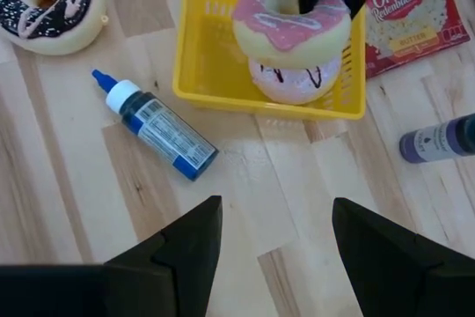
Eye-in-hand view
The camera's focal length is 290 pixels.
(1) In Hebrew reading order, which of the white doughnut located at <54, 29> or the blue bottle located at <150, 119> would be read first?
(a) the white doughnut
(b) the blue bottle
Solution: b
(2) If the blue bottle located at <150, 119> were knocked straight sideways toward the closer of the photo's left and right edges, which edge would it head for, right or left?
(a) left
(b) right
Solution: a
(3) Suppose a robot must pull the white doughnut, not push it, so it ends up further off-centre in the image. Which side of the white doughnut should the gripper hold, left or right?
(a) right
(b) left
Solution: b
